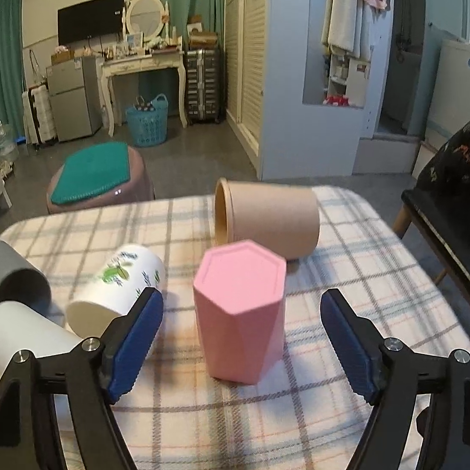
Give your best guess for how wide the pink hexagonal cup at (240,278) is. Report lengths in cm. The pink hexagonal cup at (240,278): about 4.8 cm.
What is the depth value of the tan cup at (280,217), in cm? Somewhere near 22.7 cm.
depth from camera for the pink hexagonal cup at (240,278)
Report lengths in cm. 13.5 cm or so.
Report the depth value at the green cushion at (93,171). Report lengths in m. Its depth is about 0.545 m.
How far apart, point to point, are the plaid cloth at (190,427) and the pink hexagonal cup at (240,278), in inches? Somewhere around 4.8 in.
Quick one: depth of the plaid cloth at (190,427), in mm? The camera is 143 mm from the plaid cloth at (190,427).
